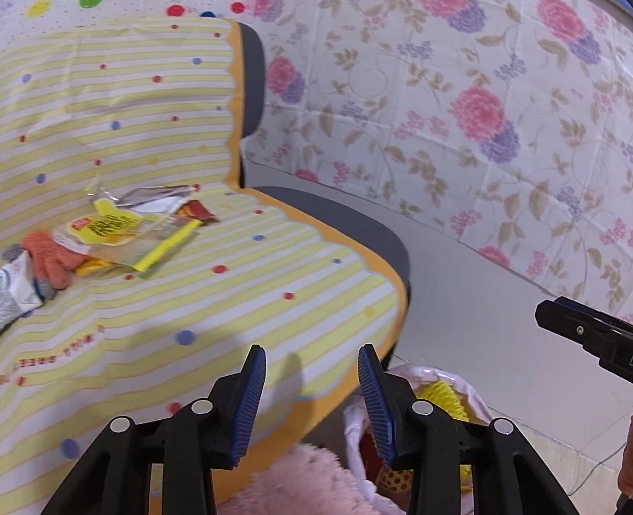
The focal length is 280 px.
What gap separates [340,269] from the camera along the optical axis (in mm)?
299

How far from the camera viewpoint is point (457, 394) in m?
0.40

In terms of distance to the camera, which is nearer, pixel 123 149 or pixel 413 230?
pixel 123 149

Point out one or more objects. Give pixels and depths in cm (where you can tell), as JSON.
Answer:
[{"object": "pink fluffy fabric", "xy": [308, 512], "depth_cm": 12.9}, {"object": "yellow wrapper", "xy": [125, 232], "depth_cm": 26.8}, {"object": "chair", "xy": [354, 227], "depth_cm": 38.0}, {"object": "carton", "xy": [1, 300]}, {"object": "striped yellow cloth", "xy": [125, 320], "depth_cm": 19.1}, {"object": "orange glove", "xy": [51, 259]}]

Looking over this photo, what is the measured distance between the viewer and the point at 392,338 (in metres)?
0.30

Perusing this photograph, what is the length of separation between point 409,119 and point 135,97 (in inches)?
19.95

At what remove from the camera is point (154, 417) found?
5.23 inches

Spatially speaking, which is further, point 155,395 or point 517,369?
point 517,369

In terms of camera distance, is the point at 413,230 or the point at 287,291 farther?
the point at 413,230

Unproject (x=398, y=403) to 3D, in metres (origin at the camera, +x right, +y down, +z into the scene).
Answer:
(0.026, 0.045, 0.077)

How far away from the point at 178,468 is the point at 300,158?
0.73m

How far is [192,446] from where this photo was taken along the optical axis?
54 millimetres

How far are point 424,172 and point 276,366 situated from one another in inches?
20.16

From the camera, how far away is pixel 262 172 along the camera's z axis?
80.7cm

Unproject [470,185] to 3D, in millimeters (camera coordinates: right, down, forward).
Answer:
(310, -152, 498)

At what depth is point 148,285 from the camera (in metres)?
0.24

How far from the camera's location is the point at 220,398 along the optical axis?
0.08 metres

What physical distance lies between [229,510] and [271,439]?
0.06 meters
